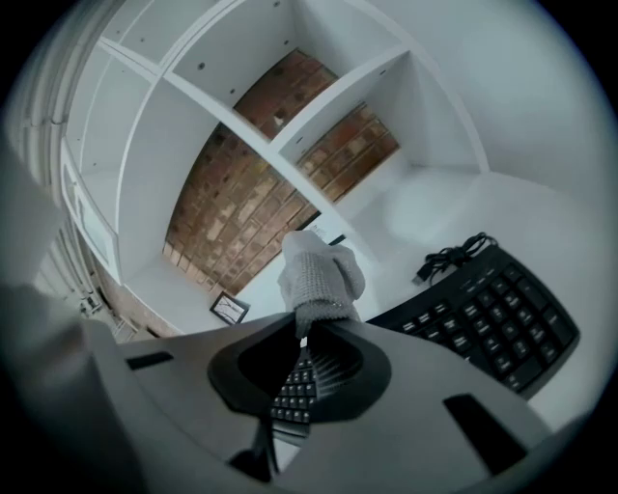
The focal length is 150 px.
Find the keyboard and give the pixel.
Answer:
[488, 310]

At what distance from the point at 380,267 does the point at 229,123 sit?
31.6cm

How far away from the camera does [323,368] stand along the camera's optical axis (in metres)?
0.081

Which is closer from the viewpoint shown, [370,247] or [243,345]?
[243,345]

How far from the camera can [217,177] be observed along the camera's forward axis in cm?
45.7

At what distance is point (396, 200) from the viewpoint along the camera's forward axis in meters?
0.317

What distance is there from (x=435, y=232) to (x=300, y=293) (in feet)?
0.763

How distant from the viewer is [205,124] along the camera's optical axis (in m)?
0.284

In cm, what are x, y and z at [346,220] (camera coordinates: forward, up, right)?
(20.6, 3.2, 5.5)

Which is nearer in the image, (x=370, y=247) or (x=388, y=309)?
(x=388, y=309)

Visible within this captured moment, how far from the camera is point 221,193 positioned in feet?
1.593

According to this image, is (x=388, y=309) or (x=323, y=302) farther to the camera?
(x=388, y=309)

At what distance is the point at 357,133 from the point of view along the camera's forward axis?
0.390 m

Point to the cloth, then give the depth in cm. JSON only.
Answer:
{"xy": [319, 275], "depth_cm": 10.2}

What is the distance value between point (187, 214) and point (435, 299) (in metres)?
0.790

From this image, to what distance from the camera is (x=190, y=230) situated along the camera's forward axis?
560 mm

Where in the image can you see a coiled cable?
[446,258]

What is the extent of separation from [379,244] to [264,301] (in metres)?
0.489

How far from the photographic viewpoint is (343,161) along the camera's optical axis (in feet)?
1.423

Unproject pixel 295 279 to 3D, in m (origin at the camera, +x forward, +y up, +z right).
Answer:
(0.104, -0.027, -0.009)
